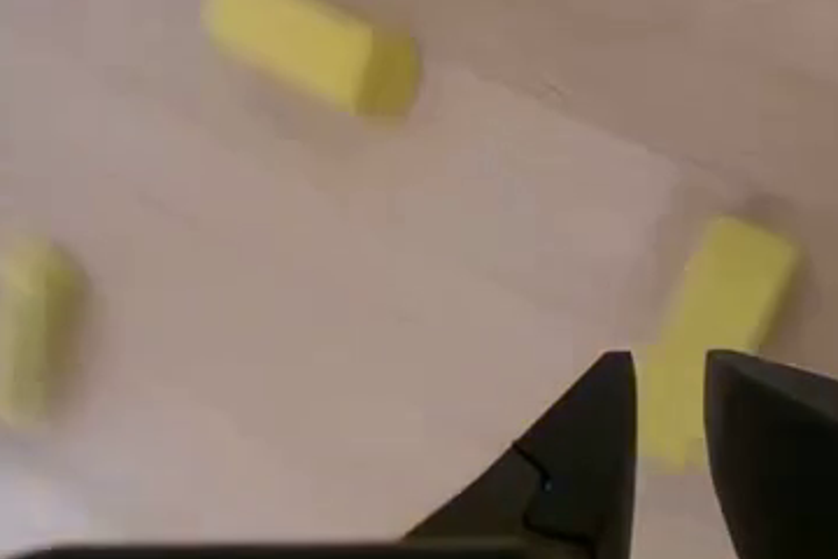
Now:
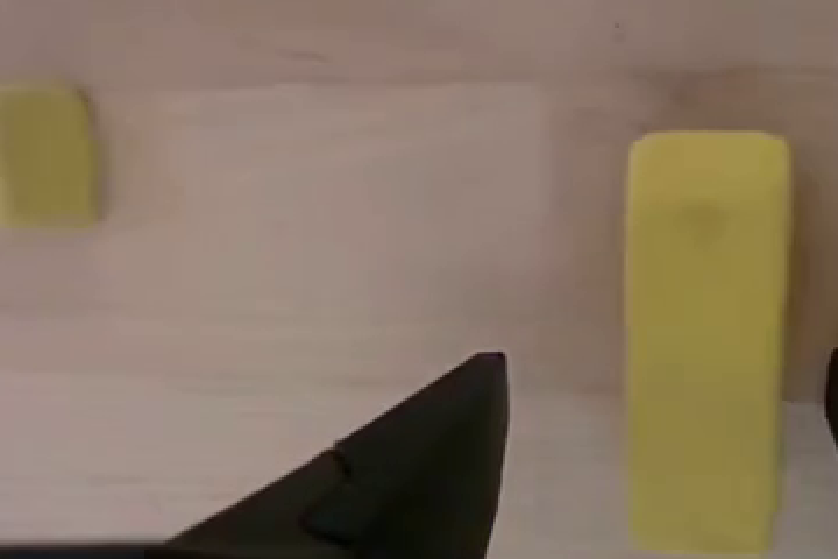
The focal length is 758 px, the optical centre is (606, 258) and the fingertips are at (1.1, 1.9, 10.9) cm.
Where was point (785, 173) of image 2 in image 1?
[786, 269]
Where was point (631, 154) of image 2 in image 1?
[710, 225]
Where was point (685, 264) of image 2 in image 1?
[711, 293]
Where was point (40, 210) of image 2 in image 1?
[375, 110]
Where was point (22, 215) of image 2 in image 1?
[365, 109]
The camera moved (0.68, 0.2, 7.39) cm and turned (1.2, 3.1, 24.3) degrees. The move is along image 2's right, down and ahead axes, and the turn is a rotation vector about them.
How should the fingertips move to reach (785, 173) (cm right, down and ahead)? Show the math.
Match in image 1: (786, 269)
Lens distortion: small
With the camera's turn undone = (786, 269) rotated by (-1.2, -3.1, -24.3) degrees = (736, 219)
Parallax in x = 736 − 785 = -49 px
Pixels from centre = 736 − 606 = 130 px
Depth = (focal length × move right − pixels from centre × move ahead) / parallax = (758 × 0.68 − 130 × 7.39) / (-49) = (515.44 − 960.7) / (-49) = -445.26 / (-49) = 9.1 cm
Right of the camera = (x − centre x) × depth / focal length = (785 − 606) × 9.1 / 758 = 2.1 cm
Down from the camera = (y − centre y) × depth / focal length = (173 − 258) × 9.1 / 758 = -1.0 cm
From the fingertips = (right, down, depth) − fingertips = (2.1, -1.0, 9.1) − (1.1, 1.9, 10.9) = (1.0, -2.9, -1.8) cm
Is that point where the fingertips would close? no
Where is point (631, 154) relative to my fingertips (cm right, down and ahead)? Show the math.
Match in image 1: (710, 225)
Lens distortion: small
With the camera's turn undone = (710, 225) rotated by (-1.2, -3.1, -24.3) degrees = (650, 209)
Parallax in y = 209 − 154 = 55 px
Pixels from centre = 209 − 258 = -49 px
Depth = (focal length × move down − pixels from centre × move ahead) / parallax = (758 × 0.2 − (-49) × 7.39) / 55 = (151.6 − (-362.11)) / 55 = 513.71 / 55 = 9.3 cm
Right of the camera = (x − centre x) × depth / focal length = (631 − 606) × 9.3 / 758 = 0.3 cm
Down from the camera = (y − centre y) × depth / focal length = (154 − 258) × 9.3 / 758 = -1.3 cm
From the fingertips = (right, down, depth) − fingertips = (0.3, -1.3, 9.3) − (1.1, 1.9, 10.9) = (-0.8, -3.2, -1.6) cm
Is that point where the fingertips would close? no
